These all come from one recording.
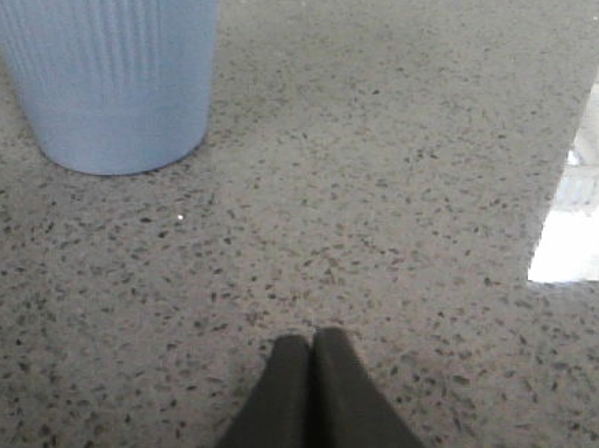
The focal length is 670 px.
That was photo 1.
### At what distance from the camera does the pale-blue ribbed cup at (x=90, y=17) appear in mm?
It's about 173 millimeters away.

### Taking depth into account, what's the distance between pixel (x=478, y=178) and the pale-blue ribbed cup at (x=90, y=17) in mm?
129 millimeters or so.

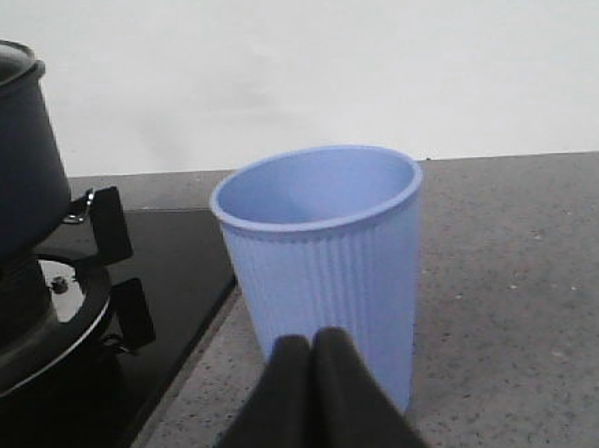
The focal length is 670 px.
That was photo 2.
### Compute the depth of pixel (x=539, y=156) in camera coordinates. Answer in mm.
I'd say 524 millimeters.

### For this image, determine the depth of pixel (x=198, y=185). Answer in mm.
I'd say 581 millimeters.

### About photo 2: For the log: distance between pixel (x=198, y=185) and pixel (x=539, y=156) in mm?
About 284 millimeters, straight-line.

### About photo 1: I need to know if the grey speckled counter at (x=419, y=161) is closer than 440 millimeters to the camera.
yes

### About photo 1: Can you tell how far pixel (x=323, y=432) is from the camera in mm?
I'd estimate 91 millimeters.

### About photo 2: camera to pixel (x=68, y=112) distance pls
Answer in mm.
It's 622 millimeters away.

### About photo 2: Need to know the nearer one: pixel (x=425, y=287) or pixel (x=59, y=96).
Pixel (x=425, y=287) is closer.

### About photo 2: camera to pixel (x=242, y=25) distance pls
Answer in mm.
Pixel (x=242, y=25) sits about 543 millimeters away.

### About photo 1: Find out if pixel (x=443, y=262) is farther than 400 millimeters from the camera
no

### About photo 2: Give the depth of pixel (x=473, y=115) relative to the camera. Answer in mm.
Pixel (x=473, y=115) sits about 530 millimeters away.

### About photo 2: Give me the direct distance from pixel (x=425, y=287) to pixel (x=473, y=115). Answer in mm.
205 millimeters or so.

